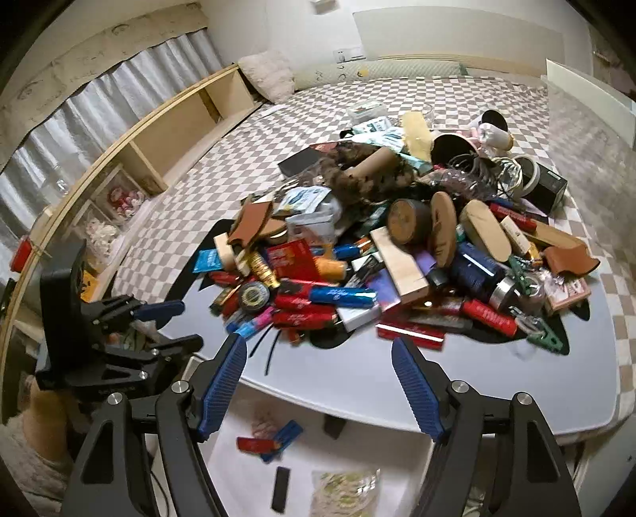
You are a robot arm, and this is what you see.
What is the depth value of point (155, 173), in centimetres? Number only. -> 66.2
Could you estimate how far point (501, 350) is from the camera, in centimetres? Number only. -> 20.4
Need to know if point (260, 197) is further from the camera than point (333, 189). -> Yes
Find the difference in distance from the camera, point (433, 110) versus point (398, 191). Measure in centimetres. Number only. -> 26.2
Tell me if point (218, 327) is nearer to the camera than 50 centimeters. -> Yes
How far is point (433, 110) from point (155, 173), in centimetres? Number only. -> 94.7
